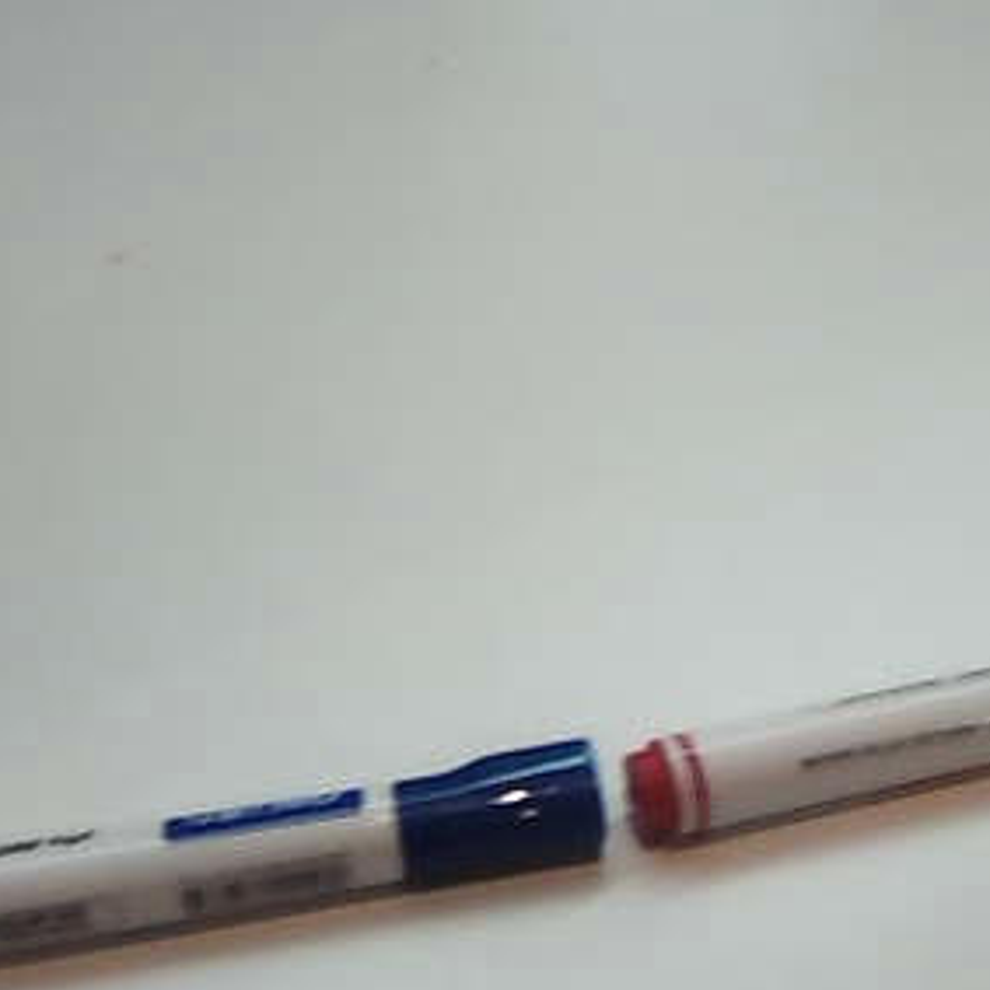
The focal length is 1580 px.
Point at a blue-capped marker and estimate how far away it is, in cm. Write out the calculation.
Pixel: (508, 813)
Edge pixels: (70, 829), (90, 946)
Size in the image = sqrt((90 - 70)^2 + (946 - 829)^2) = 119 px
Physical size ≈ 1.7 cm
Depth = focal length * physical size / size in the image = 1580 * 1.7 / 119 = 22.6 cm
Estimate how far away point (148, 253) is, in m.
0.365
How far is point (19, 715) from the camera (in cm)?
26.2
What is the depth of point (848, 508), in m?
0.302
